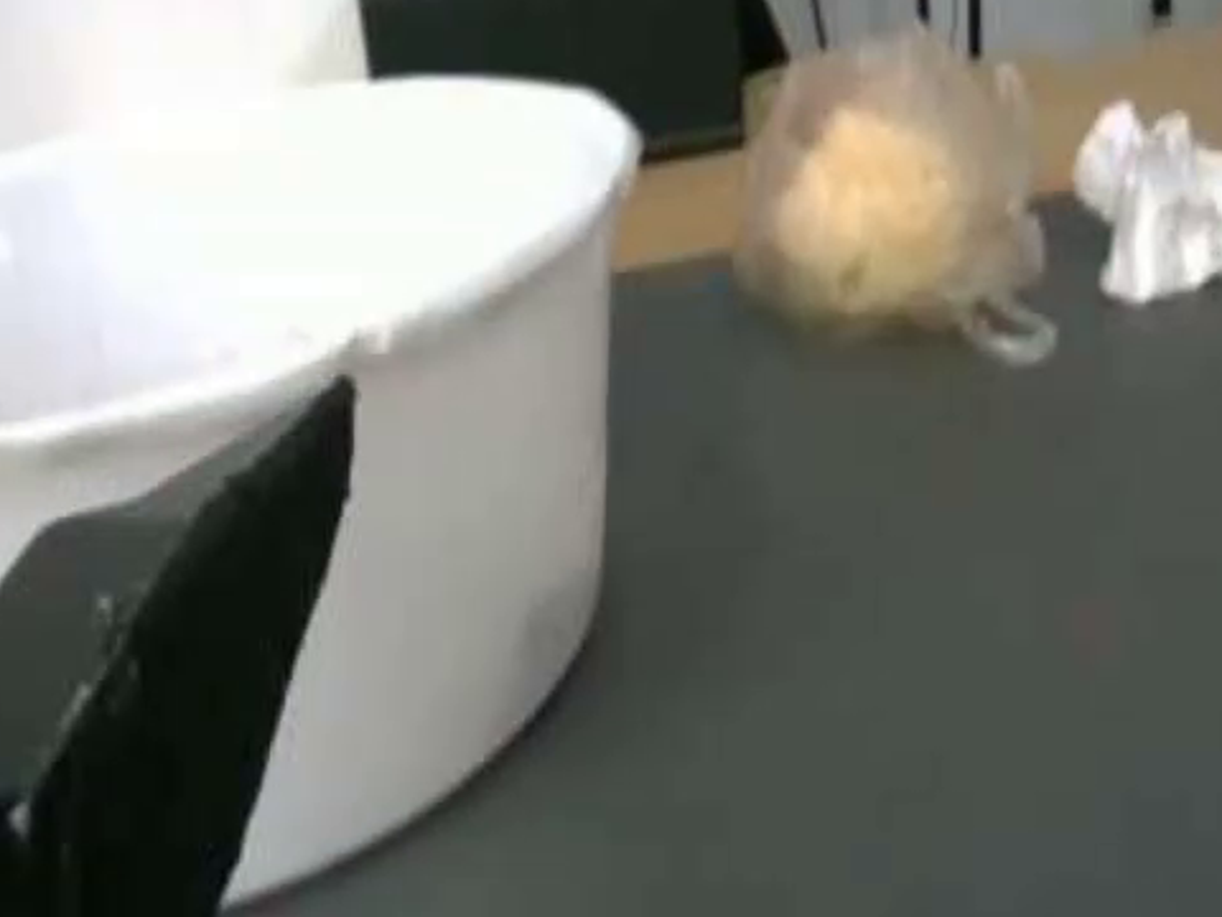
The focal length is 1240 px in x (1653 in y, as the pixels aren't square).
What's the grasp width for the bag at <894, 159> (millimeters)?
It's about 103 millimeters across.
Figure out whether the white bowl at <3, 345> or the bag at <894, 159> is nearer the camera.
I'd say the white bowl.
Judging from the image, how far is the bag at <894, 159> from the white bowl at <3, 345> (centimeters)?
I get 28.6 centimeters.
